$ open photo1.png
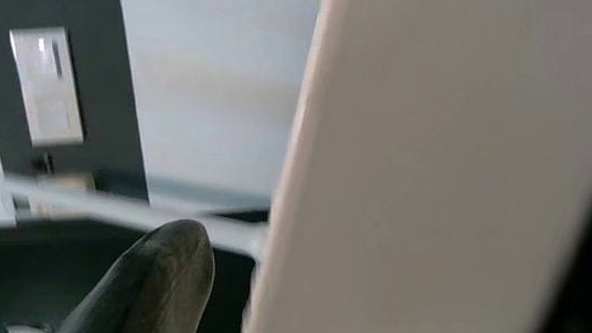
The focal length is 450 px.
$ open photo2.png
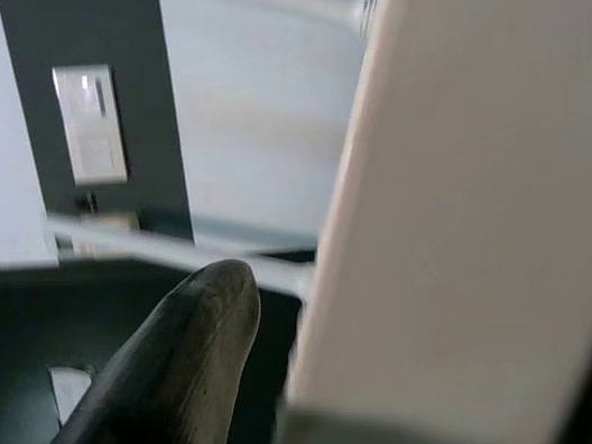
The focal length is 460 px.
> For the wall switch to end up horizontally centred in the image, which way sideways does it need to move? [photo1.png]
Right.
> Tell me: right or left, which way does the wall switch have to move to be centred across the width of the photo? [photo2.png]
Right.
